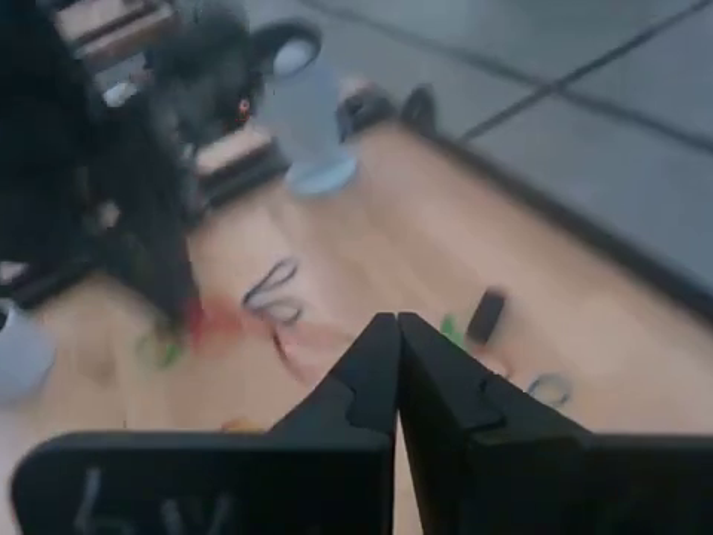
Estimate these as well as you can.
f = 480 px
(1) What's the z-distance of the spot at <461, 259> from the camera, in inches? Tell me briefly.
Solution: About 20.0 inches from the camera.
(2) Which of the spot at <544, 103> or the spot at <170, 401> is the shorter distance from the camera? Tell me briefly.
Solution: The spot at <170, 401> is closer to the camera.
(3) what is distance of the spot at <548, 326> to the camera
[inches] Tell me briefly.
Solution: About 16.8 inches.
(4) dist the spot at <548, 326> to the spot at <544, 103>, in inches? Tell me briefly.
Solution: Somewhere around 82.3 inches.
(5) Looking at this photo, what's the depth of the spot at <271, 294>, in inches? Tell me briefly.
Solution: I'd say 21.5 inches.
